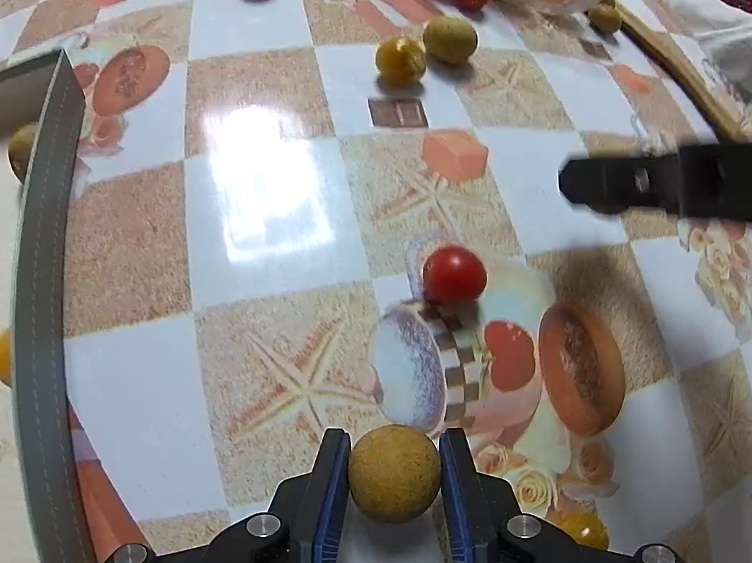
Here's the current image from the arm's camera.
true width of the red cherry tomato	0.022 m.
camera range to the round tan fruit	0.104 m.
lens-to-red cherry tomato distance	0.146 m.
